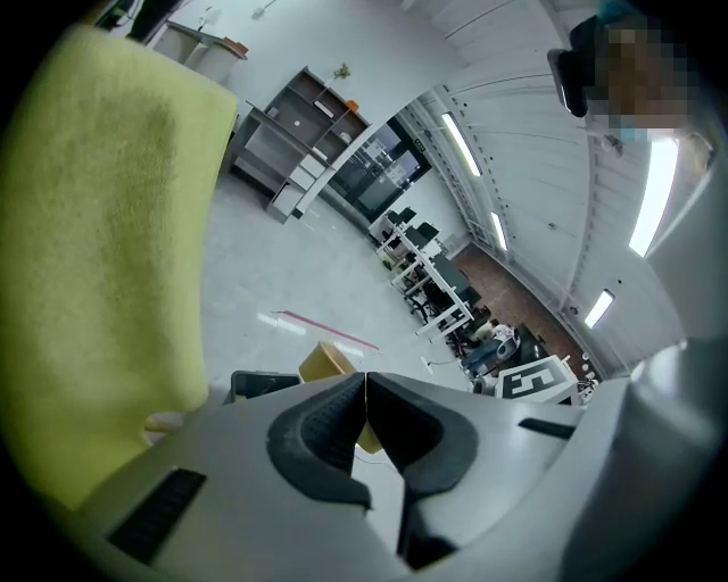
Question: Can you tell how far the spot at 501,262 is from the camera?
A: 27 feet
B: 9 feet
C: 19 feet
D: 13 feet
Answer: D: 13 feet

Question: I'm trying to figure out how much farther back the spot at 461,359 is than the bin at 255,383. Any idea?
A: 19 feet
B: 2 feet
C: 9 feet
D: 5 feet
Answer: C: 9 feet

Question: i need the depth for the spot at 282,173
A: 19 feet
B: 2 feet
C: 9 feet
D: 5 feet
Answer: D: 5 feet

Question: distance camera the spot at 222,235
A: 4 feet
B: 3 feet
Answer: B: 3 feet

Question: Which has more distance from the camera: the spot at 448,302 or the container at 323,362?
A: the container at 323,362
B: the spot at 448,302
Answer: B: the spot at 448,302

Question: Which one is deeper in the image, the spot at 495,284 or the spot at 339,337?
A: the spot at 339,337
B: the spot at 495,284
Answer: B: the spot at 495,284

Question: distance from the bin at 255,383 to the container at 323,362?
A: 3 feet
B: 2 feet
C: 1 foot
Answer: C: 1 foot

